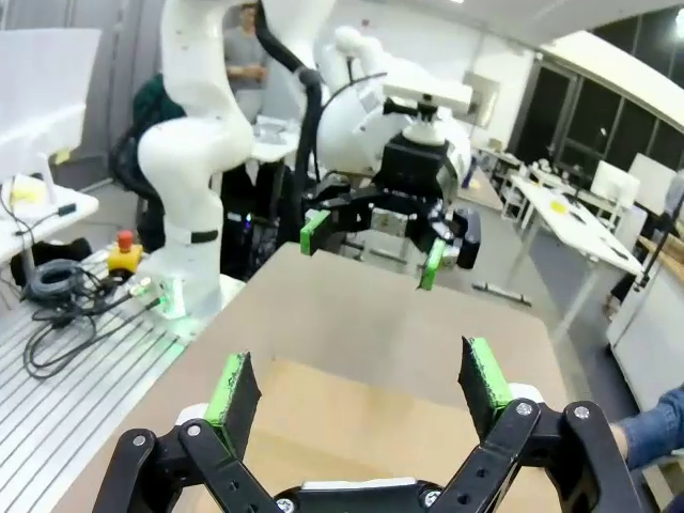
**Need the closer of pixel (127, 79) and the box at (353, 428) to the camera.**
the box at (353, 428)

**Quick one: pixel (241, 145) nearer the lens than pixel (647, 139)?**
yes

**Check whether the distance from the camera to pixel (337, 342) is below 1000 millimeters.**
yes

